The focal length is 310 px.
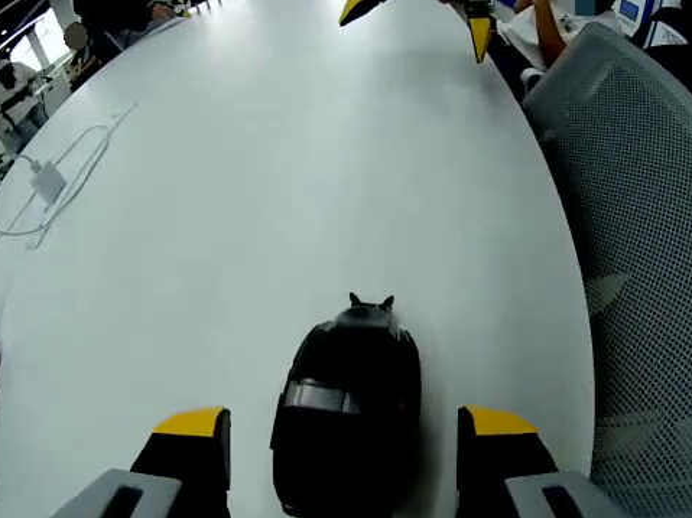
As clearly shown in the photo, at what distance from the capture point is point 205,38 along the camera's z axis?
54.8 centimetres

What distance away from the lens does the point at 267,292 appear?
20.1 cm

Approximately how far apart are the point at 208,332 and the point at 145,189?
0.626 feet

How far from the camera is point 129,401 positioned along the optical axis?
0.531ft

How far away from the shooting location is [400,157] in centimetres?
25.7

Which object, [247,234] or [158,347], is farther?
[247,234]

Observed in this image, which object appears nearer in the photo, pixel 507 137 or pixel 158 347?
pixel 158 347

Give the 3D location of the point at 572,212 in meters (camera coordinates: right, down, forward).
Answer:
(0.219, -0.047, 0.235)

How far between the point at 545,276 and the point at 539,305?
2.6cm

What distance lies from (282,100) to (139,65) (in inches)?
24.05

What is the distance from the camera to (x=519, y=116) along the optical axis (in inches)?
11.38

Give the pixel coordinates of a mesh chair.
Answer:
(679, 251)

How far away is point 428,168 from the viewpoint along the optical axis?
250 mm

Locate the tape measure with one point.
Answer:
[348, 417]

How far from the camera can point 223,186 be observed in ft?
0.837

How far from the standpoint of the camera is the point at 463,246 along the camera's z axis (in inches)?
8.30

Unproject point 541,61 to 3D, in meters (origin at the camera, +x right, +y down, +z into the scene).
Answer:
(0.617, -0.646, 0.680)

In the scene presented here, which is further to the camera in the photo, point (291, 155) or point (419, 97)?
point (419, 97)

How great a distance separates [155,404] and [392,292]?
0.594ft
